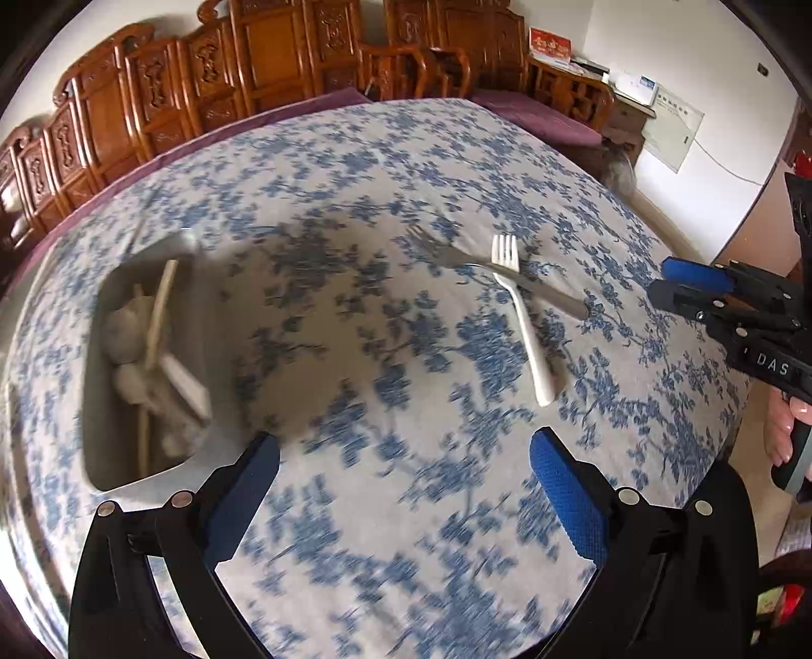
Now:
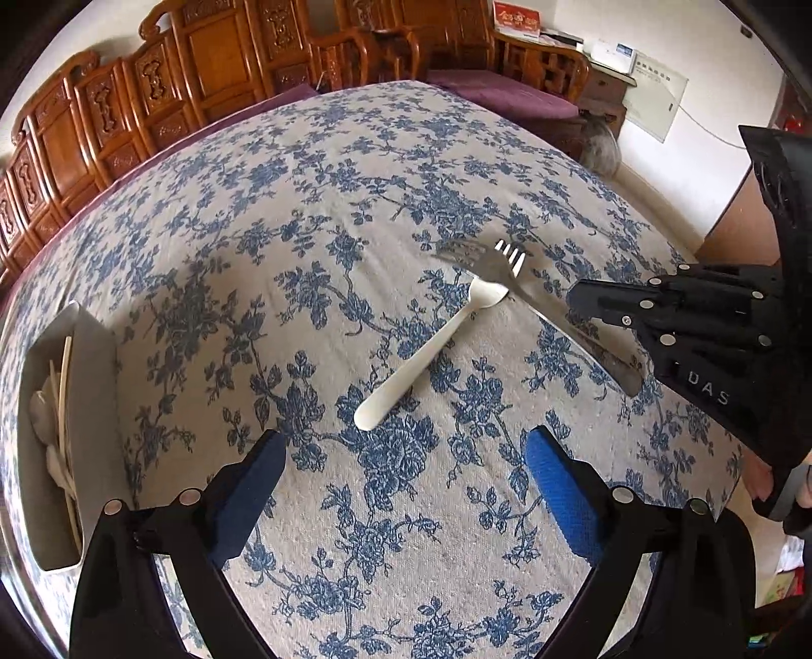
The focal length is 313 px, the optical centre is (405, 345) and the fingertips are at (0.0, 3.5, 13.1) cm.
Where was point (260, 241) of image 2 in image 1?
[369, 211]
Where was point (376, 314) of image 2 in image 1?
[477, 272]
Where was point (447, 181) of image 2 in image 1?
[511, 190]
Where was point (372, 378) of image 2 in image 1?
[480, 313]
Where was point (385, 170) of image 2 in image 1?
[463, 175]
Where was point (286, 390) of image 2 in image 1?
[415, 316]
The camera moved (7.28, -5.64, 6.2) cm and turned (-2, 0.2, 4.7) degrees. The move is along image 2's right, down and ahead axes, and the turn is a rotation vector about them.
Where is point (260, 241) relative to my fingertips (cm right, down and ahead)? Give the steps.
In image 1: (369, 211)
Lens distortion: too large to triangulate
Estimated depth ≈ 23.1 cm
Right of the camera ≈ -12.2 cm
Down from the camera ≈ -8.7 cm
Offset = (right, down, depth) - fingertips = (-12.2, -8.7, 23.1) - (0.0, 3.5, 13.1) = (-12.2, -12.2, 10.0) cm
Between the fingers? no
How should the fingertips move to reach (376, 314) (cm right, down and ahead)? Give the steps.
In image 1: (477, 272)
Lens distortion: small
Corrected for the turn = (477, 272) rotated by (2, -0.2, -4.7) degrees = (470, 255)
Disparity in x = 470 - 376 = 94 px
Pixels from centre = 470 - 405 = 65 px
Depth = (focal length · move right - pixels from centre · move ahead) / disparity = (313 · 7.28 - 65 · 6.2) / 94 = (2278.64 - 403) / 94 = 1875.64 / 94 = 20.0 cm
Right of the camera = (x - centre x) · depth / focal length = (376 - 405) · 20.0 / 313 = -1.9 cm
Down from the camera = (y - centre y) · depth / focal length = (314 - 345) · 20.0 / 313 = -2.0 cm
Offset = (right, down, depth) - fingertips = (-1.9, -2.0, 20.0) - (0.0, 3.5, 13.1) = (-1.9, -5.5, 6.9) cm
Between the fingers? no
